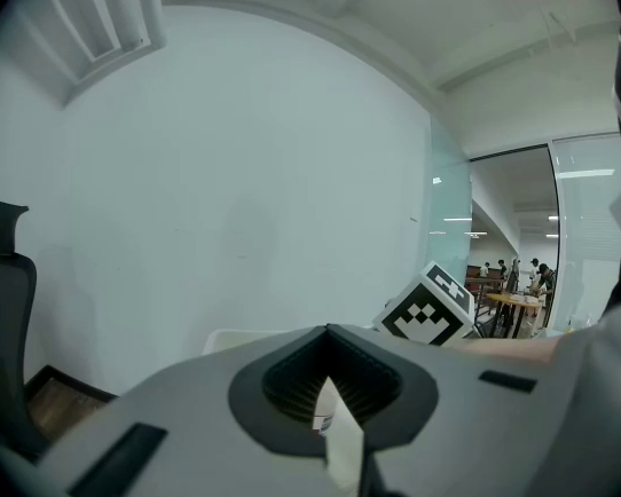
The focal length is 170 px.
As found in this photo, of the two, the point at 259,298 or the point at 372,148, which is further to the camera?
the point at 372,148

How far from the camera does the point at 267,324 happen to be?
78.2 centimetres

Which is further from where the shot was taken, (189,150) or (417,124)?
(417,124)

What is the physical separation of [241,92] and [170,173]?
500 mm

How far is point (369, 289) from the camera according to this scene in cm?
99.7

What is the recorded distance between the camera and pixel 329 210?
2.795 feet

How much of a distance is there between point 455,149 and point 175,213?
7.018 feet

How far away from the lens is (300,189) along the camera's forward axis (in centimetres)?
78.7

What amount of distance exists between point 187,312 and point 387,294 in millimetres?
1121

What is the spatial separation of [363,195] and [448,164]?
39.18 inches

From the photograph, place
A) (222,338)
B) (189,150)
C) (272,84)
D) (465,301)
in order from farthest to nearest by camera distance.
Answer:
(272,84) > (189,150) > (222,338) > (465,301)

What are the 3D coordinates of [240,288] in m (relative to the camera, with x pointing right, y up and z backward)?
(-0.307, -0.173, -0.727)

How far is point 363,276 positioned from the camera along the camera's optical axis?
3.192 ft

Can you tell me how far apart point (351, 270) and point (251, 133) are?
2.797 feet

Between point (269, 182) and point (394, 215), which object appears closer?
point (269, 182)

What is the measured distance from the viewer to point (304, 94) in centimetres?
72.9

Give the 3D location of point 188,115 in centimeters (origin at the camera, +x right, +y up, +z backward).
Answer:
(-55.3, 57.5, -56.1)

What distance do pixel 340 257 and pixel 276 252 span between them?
13.29 inches

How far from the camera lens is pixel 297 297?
32.61 inches

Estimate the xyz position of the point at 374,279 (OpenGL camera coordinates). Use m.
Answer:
(0.386, -0.197, -1.006)

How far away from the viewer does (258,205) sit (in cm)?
72.5

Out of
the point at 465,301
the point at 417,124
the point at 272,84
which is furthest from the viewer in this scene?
the point at 417,124

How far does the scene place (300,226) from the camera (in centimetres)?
80.4
